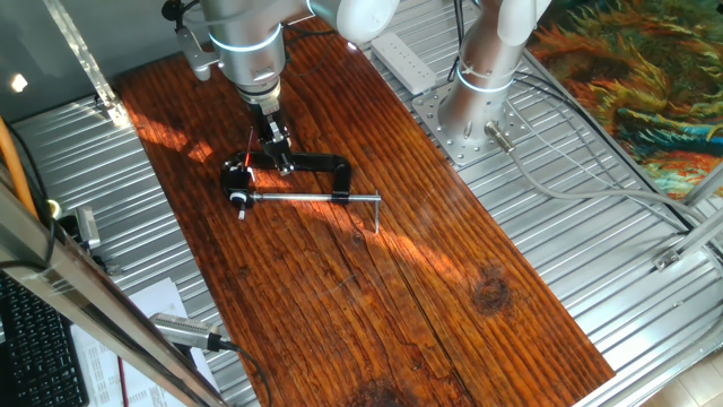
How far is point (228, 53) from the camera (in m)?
0.726
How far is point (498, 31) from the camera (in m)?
0.969
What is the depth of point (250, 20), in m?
0.670
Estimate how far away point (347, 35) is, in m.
0.670
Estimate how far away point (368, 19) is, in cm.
65.7
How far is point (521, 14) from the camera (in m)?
0.924
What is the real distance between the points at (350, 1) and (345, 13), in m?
0.015
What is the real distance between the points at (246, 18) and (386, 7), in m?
0.180
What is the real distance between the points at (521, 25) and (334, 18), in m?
0.453
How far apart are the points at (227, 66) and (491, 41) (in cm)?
52.1
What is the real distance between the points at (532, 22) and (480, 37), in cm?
9.8
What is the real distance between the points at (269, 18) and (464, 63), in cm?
52.4
